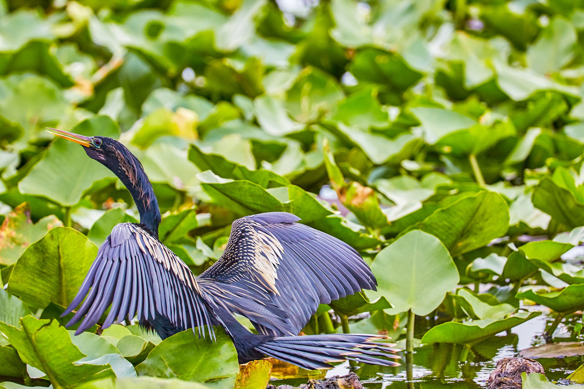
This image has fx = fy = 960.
The estimated depth of the green lily pad at [474, 329] from the camera is 1.72 meters.
